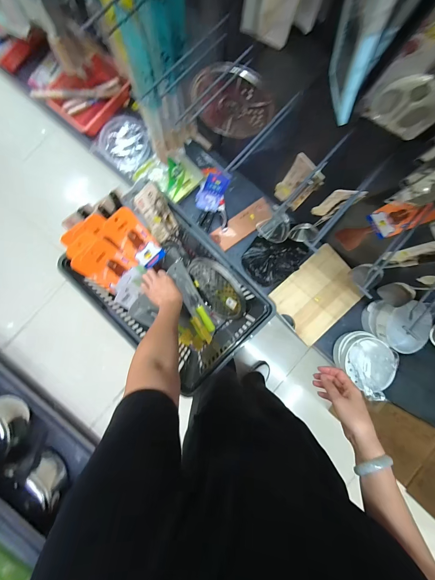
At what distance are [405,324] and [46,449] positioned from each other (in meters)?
1.614

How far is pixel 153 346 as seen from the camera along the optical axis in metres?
0.448

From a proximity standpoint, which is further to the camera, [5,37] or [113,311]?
[5,37]

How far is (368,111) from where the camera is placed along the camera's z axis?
45.8cm

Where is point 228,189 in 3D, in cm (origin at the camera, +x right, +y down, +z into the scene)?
(5.9, -53.1, 131.0)

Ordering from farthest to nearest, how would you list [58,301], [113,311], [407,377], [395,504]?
[58,301] → [407,377] → [113,311] → [395,504]

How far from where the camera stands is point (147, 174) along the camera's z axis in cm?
124.6

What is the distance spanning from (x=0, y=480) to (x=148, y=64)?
1.576m

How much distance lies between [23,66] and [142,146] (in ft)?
2.717

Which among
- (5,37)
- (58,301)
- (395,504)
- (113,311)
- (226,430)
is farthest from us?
(58,301)

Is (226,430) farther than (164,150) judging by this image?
No

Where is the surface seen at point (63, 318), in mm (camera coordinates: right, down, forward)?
(-1111, 202, 1816)

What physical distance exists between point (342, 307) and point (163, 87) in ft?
3.929

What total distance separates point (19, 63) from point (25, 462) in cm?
194.2

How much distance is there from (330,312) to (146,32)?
4.119 ft

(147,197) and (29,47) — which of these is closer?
(147,197)

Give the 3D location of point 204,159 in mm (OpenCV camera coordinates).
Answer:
(-66, -679, 1293)

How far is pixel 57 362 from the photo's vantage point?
180.4 cm

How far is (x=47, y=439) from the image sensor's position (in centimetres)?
108.0

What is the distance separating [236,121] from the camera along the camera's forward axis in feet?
2.301

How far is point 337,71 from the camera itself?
43.3cm

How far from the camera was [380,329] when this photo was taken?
1185 millimetres

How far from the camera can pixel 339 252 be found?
1.259 m
